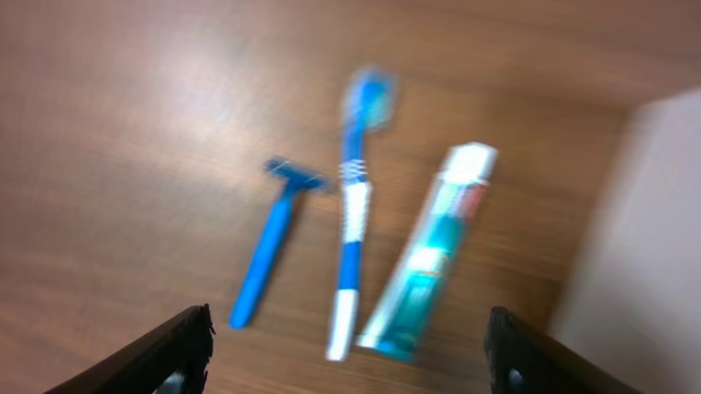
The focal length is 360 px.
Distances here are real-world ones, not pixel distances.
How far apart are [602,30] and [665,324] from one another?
0.180 m

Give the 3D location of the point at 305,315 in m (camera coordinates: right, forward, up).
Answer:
(-0.031, 0.239, -0.079)

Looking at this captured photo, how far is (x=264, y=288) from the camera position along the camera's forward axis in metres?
0.240

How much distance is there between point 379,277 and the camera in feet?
0.777

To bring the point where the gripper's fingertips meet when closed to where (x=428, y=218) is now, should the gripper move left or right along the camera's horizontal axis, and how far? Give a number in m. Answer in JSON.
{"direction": "right", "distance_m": 0.049}

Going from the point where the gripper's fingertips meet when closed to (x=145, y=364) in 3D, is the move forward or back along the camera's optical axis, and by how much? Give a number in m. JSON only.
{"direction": "back", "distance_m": 0.029}

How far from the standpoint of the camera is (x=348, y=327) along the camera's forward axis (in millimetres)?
229

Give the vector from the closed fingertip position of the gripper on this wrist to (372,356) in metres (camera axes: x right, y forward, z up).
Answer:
(0.016, 0.143, -0.073)

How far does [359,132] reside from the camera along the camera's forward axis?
0.755 ft

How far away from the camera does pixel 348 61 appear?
234 millimetres

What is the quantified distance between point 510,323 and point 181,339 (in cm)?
7.5

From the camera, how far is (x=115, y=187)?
0.793ft

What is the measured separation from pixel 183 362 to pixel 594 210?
249 millimetres

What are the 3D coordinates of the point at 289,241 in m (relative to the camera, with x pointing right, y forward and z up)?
(-0.041, 0.238, -0.029)

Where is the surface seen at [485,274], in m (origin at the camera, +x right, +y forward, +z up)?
(0.089, 0.234, -0.050)

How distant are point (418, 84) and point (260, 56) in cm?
10.7

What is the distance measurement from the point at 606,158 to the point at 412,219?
132mm

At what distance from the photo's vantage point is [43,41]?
241mm

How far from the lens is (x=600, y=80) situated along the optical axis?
0.228 metres

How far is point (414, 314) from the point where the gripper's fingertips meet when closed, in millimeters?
140

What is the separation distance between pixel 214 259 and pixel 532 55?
0.823ft

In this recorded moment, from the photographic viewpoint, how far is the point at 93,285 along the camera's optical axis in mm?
244
